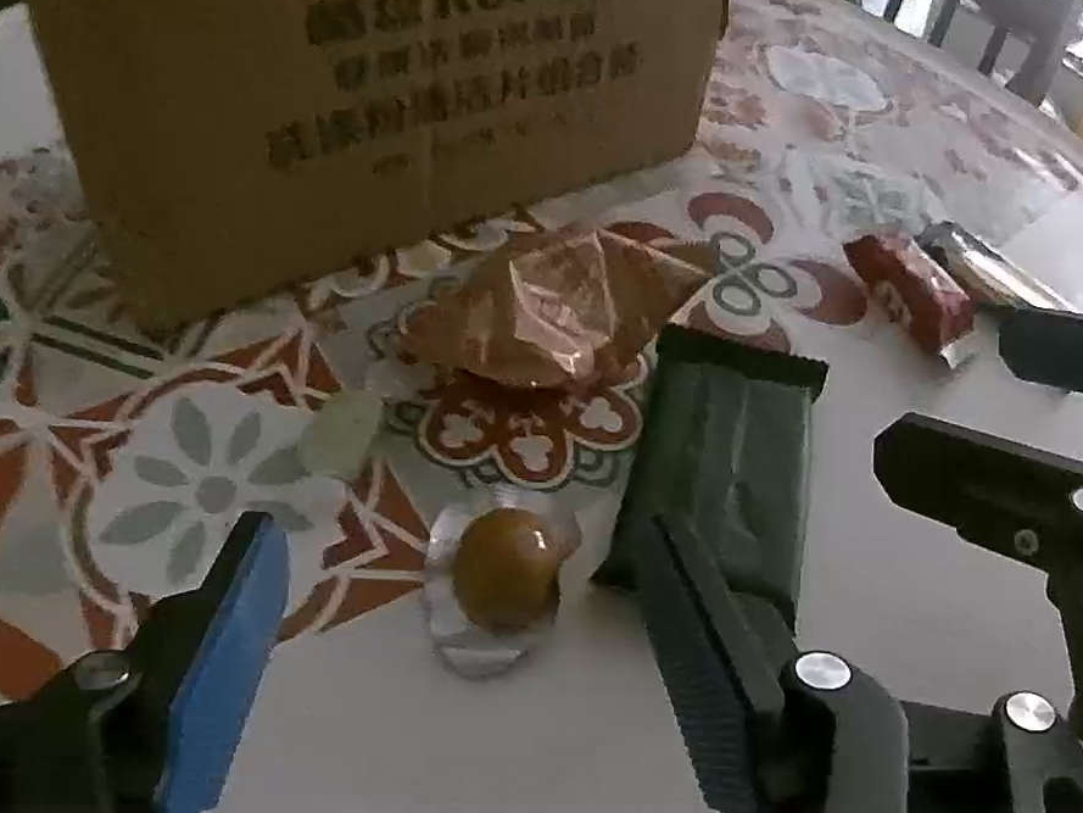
Question: What's the minimum gripper opening that fits around the small round brown snack at pixel (x=506, y=555)?
A. 72 mm
B. 41 mm
C. 23 mm
Answer: C

Question: Compare the depth of the brown cardboard box at pixel (x=336, y=22) and the small round brown snack at pixel (x=506, y=555); which is closer to the camera?
A. the brown cardboard box
B. the small round brown snack
Answer: B

Question: Can you measure the brown cardboard box at pixel (x=336, y=22) to the small round brown snack at pixel (x=506, y=555)?
A. 254 mm
B. 463 mm
C. 76 mm
D. 139 mm
Answer: D

